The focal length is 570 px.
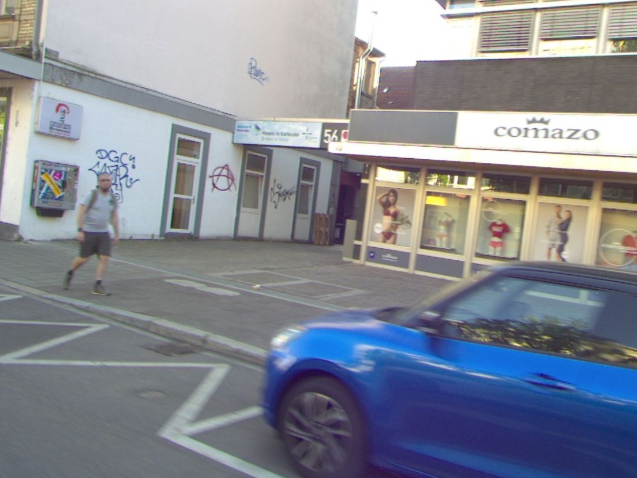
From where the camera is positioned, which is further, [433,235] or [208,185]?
[208,185]

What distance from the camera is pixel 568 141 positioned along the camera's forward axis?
11.2m

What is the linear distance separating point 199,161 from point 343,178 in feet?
25.5

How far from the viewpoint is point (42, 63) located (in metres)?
13.8

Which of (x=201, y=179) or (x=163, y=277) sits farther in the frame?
(x=201, y=179)

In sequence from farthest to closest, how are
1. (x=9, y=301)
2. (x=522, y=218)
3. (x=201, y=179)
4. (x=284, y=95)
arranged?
1. (x=284, y=95)
2. (x=201, y=179)
3. (x=522, y=218)
4. (x=9, y=301)

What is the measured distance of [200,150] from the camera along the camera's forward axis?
58.3 ft

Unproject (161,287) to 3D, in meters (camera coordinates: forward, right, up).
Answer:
(9.94, -2.59, -0.78)

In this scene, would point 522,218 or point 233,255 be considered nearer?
point 522,218

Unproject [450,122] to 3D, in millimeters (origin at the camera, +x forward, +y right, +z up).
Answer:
(12747, 3035, 2561)

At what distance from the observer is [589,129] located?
10937 millimetres

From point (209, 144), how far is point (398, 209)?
647 centimetres

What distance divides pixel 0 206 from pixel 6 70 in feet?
10.0

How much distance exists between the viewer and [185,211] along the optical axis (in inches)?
725

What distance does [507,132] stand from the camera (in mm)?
11970

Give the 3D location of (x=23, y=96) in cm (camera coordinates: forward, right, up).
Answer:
(1404, -670, 315)

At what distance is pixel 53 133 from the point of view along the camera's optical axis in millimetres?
14126

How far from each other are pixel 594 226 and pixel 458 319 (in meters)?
10.2

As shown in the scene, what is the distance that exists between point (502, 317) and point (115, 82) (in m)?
13.6

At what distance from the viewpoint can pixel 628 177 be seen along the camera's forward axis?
36.8 ft

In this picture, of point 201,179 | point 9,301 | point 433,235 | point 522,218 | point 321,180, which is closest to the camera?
point 9,301

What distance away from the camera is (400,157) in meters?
13.2

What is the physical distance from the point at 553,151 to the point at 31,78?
1165 centimetres
